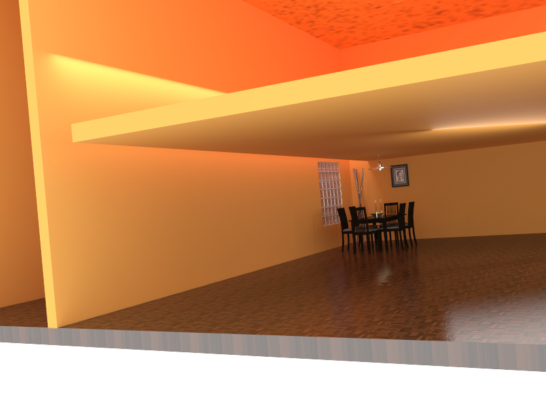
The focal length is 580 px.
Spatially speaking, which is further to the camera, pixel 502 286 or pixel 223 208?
pixel 223 208

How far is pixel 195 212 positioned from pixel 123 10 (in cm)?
260

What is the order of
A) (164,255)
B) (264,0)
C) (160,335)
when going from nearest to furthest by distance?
1. (160,335)
2. (164,255)
3. (264,0)

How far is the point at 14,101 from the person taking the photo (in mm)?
7679

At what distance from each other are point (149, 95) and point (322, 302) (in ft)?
10.8

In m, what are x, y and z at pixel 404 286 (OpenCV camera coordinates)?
(1.40, 0.87, 6.13)

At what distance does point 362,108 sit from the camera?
15.6 ft

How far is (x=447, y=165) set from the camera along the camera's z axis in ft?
37.8

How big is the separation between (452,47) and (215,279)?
6.94m

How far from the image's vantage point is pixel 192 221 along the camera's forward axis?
24.6ft

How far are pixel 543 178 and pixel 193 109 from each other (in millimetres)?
8280

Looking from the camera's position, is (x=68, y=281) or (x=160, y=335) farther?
(x=68, y=281)

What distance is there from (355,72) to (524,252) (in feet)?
17.5

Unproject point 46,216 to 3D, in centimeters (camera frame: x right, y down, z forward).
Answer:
(-214, 12, 554)

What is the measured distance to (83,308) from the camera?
5842 mm

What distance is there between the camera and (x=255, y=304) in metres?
5.81

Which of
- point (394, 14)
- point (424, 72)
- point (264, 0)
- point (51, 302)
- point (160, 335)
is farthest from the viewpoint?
point (394, 14)

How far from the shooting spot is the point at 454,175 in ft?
37.6

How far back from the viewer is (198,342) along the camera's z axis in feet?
15.6

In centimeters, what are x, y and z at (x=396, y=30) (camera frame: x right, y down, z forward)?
(246, -345, 1144)

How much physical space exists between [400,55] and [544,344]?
30.6 feet

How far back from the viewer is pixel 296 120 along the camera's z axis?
5.11m

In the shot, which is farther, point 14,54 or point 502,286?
point 14,54
